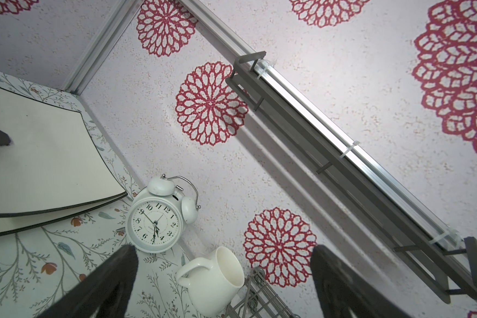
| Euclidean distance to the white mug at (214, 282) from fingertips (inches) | 11.7 |
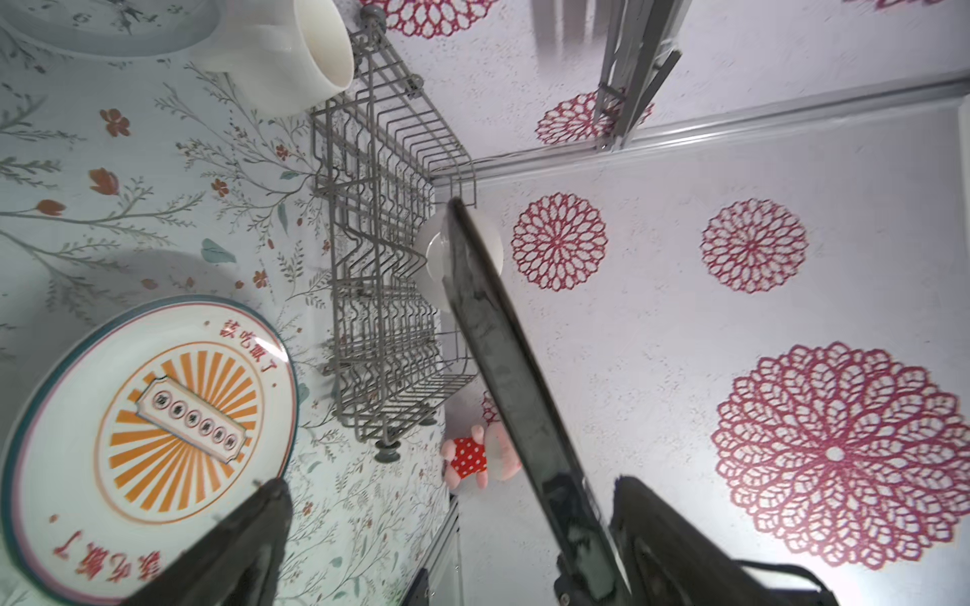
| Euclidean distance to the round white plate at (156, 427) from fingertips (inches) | 8.9 |
